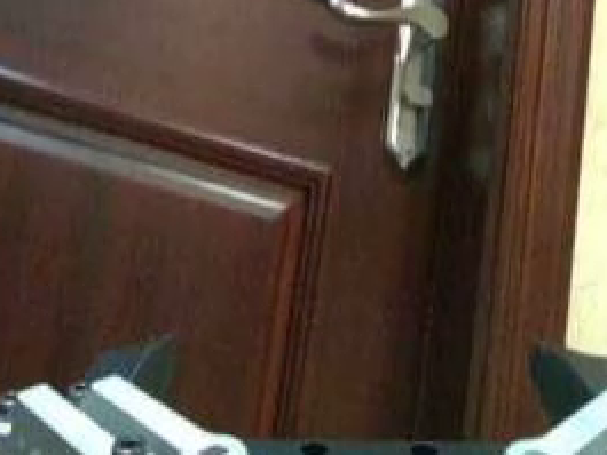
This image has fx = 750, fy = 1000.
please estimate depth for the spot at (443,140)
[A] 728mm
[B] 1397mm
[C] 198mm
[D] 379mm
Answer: A
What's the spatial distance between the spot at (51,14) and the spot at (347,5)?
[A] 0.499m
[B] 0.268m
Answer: B
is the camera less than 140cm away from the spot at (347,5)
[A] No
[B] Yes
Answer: B
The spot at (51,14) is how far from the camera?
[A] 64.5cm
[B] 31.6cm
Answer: A
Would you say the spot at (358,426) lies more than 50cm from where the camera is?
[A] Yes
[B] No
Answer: A
